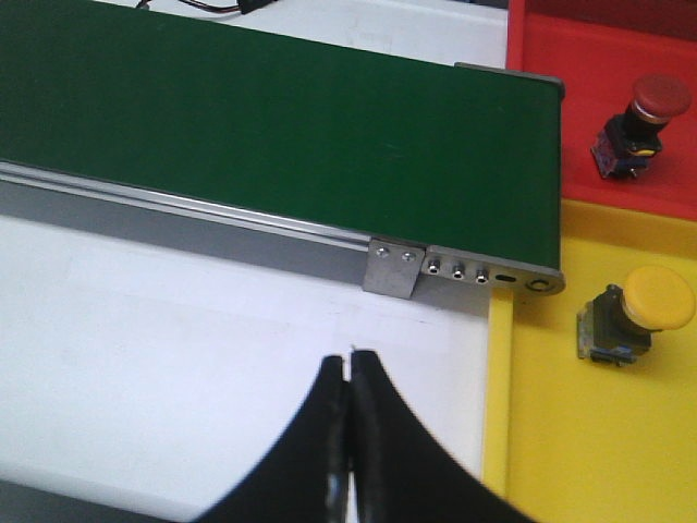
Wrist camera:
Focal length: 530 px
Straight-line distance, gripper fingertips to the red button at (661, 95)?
Roughly 14.0 inches.
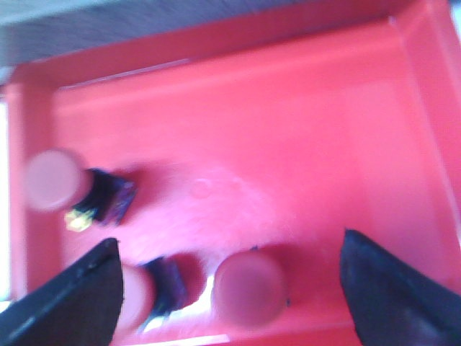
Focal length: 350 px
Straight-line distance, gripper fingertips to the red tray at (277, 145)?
Roughly 6.3 inches.
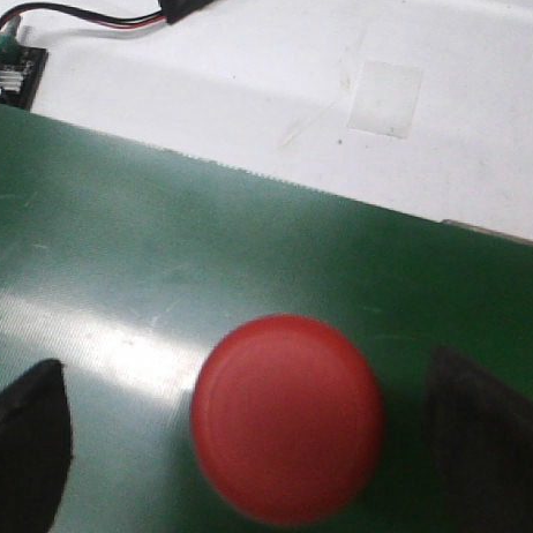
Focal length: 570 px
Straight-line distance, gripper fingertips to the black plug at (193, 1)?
Roughly 10.2 inches.
